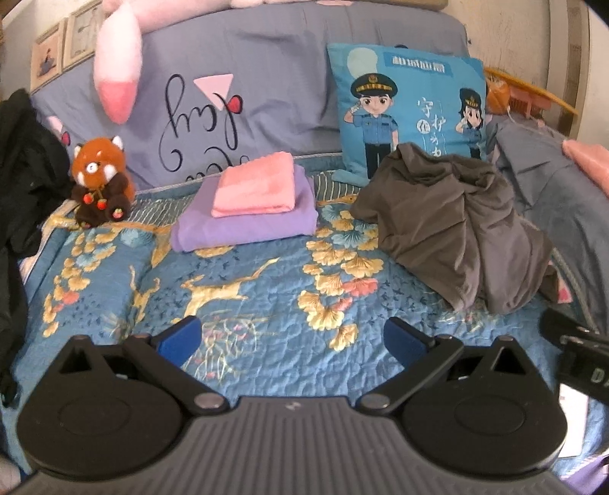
1. Is the blue cartoon cushion at (x=404, y=114) nearer the camera than the crumpled grey garment at (x=453, y=225) is?
Nope
2. Is the red panda plush at (x=101, y=177) nearer the camera than the blue flowered quilt at (x=244, y=289) is?
Nope
3. Is the folded pink cloth at (x=257, y=189) nearer the camera than the spot at pixel (x=175, y=144) is?
Yep
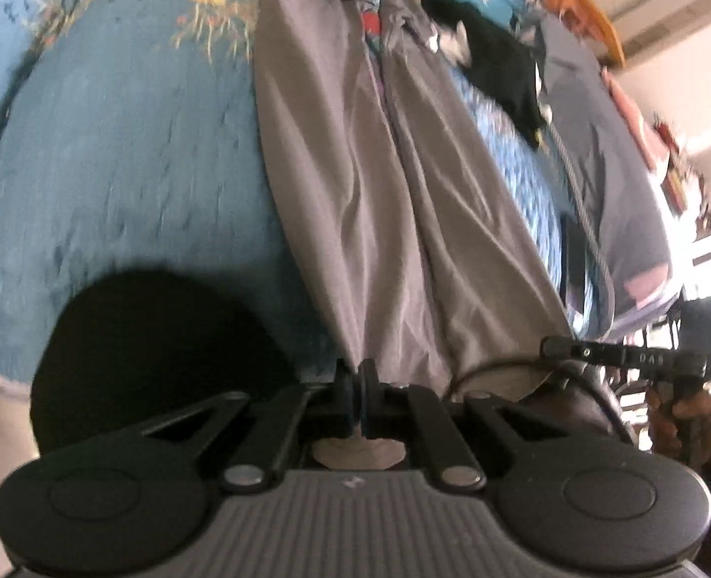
4. Is the dark crumpled garment at (x=497, y=68) nearer the camera than the spot at pixel (x=586, y=251) is?
Yep
5. Is the spot at pixel (x=321, y=569) nearer the camera than the grey garment at (x=393, y=202) is?
Yep
6. Is the spot at pixel (x=213, y=13) nearer the camera than the spot at pixel (x=355, y=10) is?
Yep
